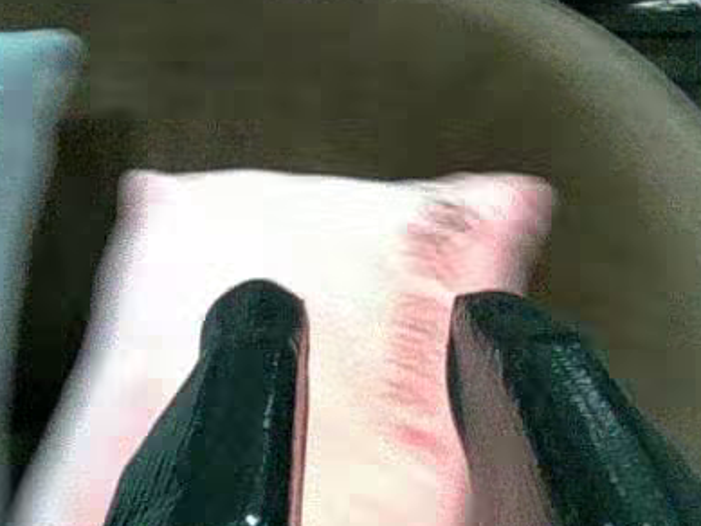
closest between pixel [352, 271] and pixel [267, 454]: Pixel [267, 454].
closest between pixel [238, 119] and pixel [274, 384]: Pixel [274, 384].
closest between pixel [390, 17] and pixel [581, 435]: Pixel [581, 435].
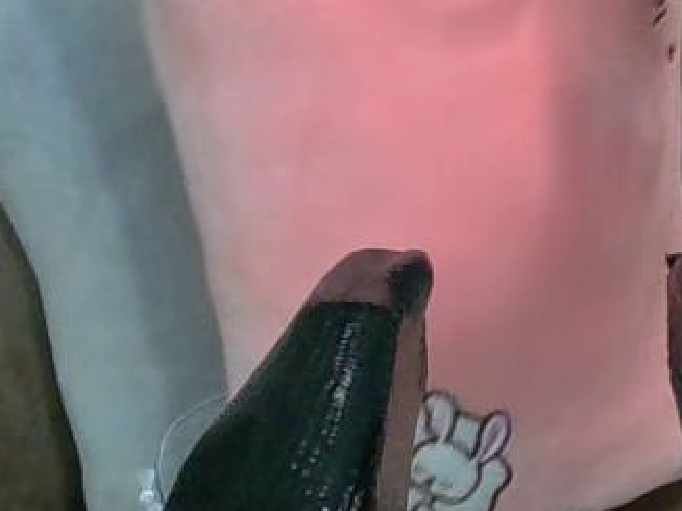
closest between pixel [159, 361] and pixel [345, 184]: Pixel [345, 184].
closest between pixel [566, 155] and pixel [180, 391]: Pixel [566, 155].
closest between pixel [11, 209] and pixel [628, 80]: Pixel [628, 80].
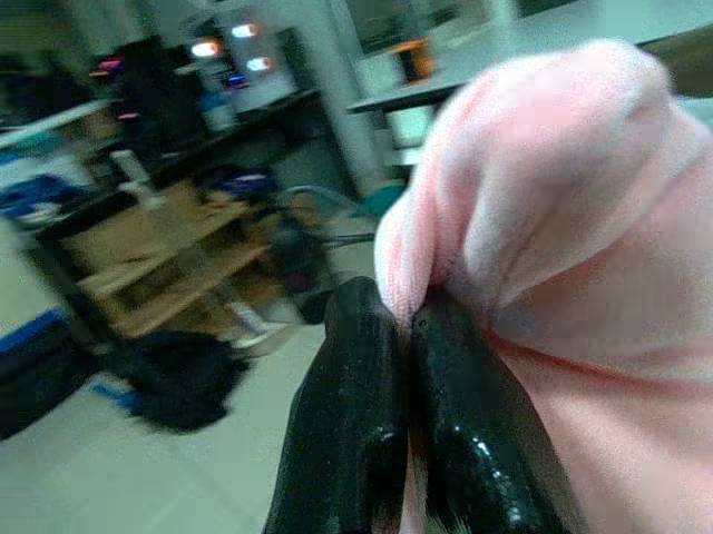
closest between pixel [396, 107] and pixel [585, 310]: Pixel [585, 310].
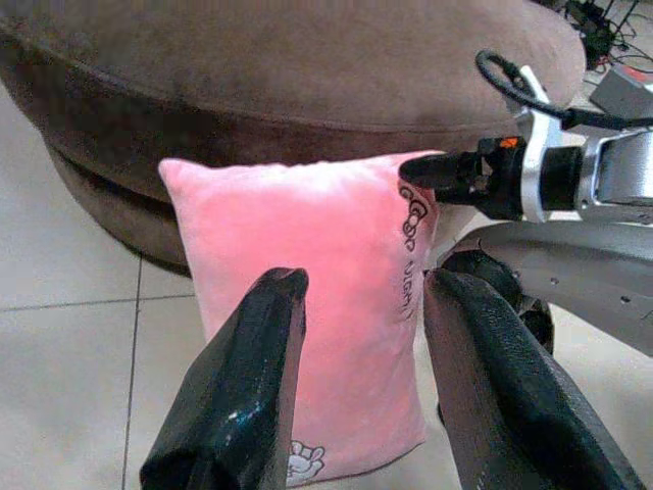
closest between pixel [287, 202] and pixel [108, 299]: Pixel [287, 202].
